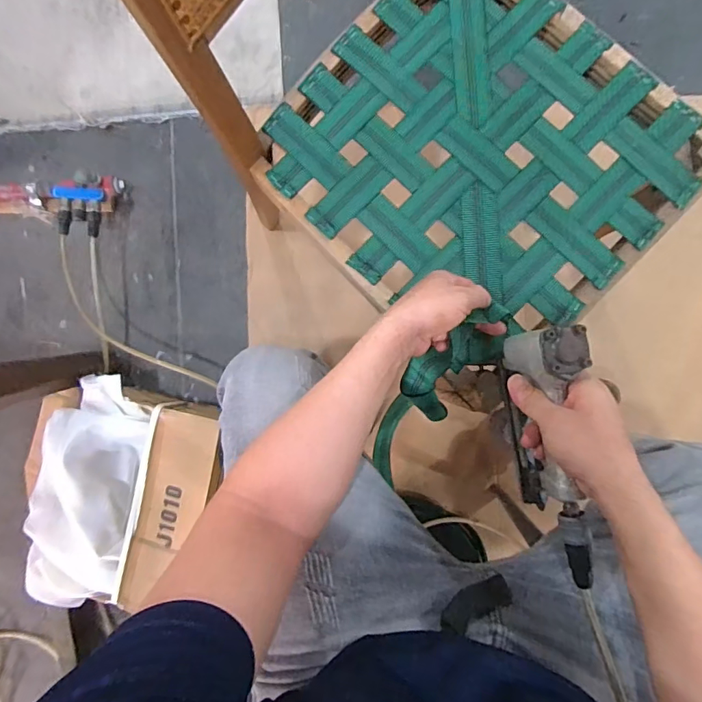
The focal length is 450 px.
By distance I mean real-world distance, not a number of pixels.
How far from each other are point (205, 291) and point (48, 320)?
366 millimetres

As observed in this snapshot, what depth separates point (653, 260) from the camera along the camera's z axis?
0.950 m

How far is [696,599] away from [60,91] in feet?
4.563

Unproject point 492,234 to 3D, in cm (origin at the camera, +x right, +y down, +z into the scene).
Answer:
(17.4, -14.4, 55.9)

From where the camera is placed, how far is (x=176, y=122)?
1005 millimetres

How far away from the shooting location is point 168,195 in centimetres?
102.5

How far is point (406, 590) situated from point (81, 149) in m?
1.128

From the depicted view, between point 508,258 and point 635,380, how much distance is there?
2.025ft

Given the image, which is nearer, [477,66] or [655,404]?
[477,66]

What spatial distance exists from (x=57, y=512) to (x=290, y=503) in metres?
0.724

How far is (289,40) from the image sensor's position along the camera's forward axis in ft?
3.358

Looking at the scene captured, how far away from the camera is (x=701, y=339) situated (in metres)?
0.965

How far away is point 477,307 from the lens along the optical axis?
492 millimetres

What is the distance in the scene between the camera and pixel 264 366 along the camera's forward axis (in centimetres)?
49.2

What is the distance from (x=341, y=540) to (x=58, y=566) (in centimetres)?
68.0

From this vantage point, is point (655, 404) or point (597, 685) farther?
point (655, 404)

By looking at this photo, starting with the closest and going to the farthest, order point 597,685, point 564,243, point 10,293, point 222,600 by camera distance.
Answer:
point 222,600 < point 597,685 < point 564,243 < point 10,293

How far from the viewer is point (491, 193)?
561mm

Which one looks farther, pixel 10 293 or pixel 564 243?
pixel 10 293

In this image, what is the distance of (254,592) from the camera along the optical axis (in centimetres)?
31.2

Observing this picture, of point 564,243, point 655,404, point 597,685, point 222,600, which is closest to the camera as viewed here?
point 222,600

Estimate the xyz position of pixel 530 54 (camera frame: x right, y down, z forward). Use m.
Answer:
(0.223, -0.369, 0.564)

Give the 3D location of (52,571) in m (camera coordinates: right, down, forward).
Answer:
(-0.541, 0.400, 0.822)
